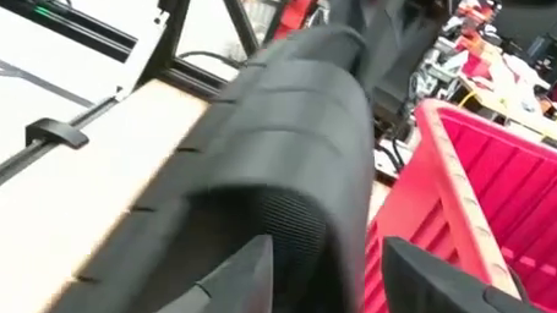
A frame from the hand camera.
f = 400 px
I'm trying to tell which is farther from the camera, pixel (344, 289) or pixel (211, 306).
pixel (344, 289)
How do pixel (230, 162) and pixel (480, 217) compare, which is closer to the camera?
pixel (230, 162)
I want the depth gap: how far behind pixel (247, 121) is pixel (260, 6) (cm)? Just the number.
270.1
